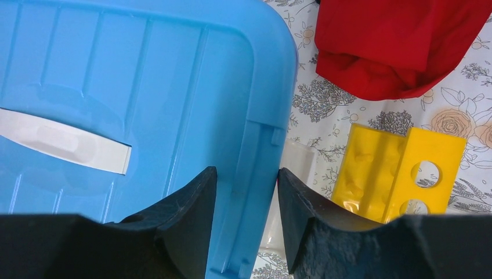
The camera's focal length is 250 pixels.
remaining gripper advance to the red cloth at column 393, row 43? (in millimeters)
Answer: around 151 mm
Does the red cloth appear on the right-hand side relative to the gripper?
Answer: yes
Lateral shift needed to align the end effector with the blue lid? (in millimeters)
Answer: 54 mm left
